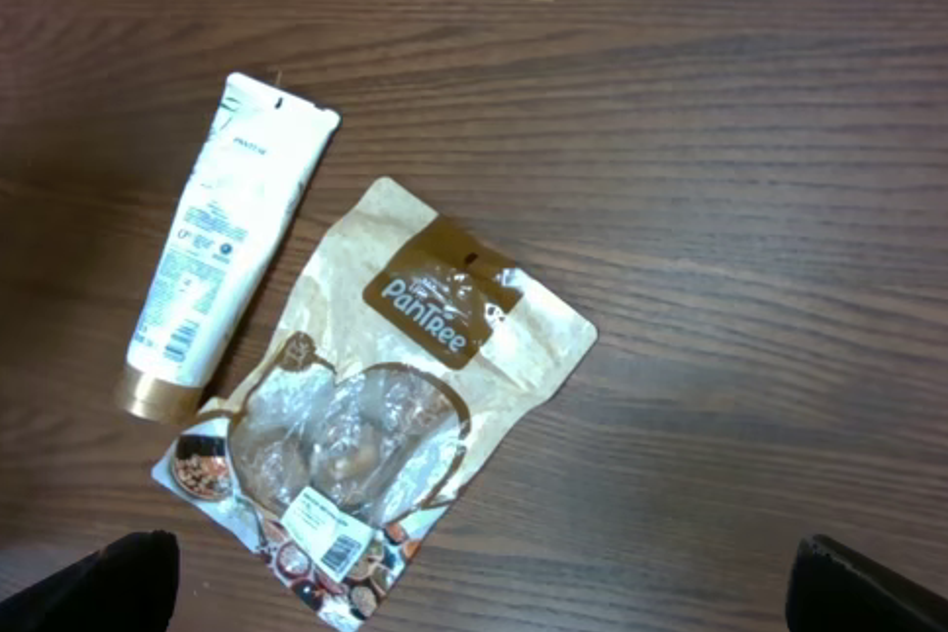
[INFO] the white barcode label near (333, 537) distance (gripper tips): 294 millimetres
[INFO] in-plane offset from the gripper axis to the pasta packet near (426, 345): left: 30 millimetres and down: 77 millimetres
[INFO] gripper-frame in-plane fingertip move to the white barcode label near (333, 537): left: 84 millimetres and down: 186 millimetres
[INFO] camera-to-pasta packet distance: 345 millimetres
